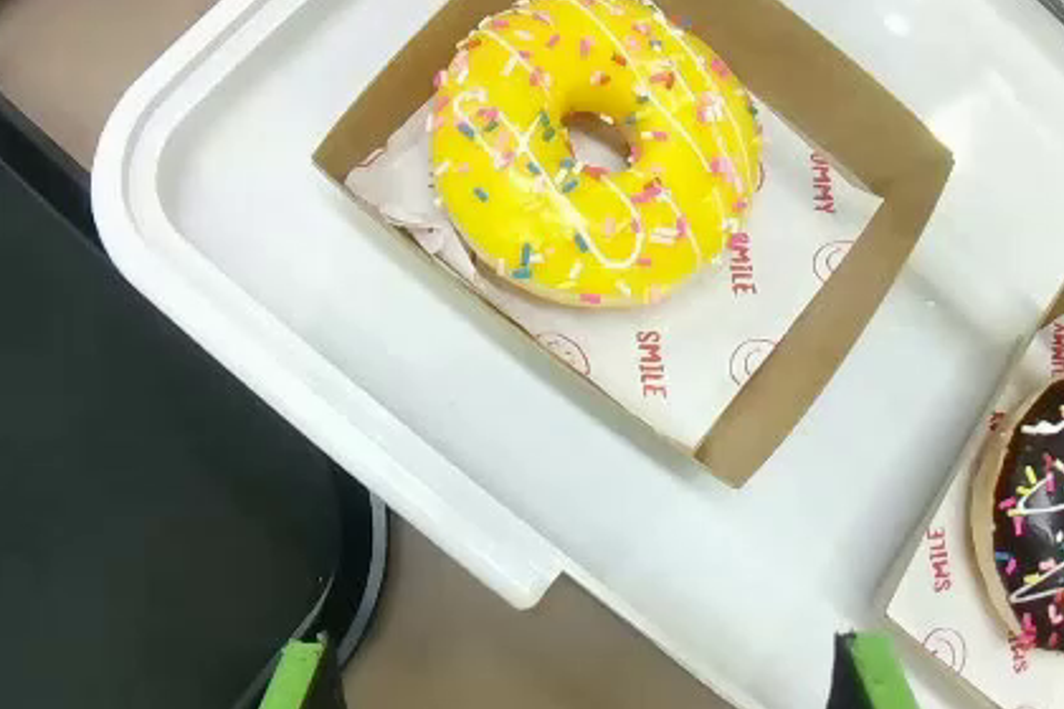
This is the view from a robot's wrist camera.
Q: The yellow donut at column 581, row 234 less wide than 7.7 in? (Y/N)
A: Y.
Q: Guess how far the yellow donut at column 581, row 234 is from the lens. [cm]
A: Approximately 23.3 cm.
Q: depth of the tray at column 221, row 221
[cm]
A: Approximately 24.8 cm.
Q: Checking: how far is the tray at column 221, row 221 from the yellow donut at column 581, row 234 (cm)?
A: Approximately 10.3 cm.
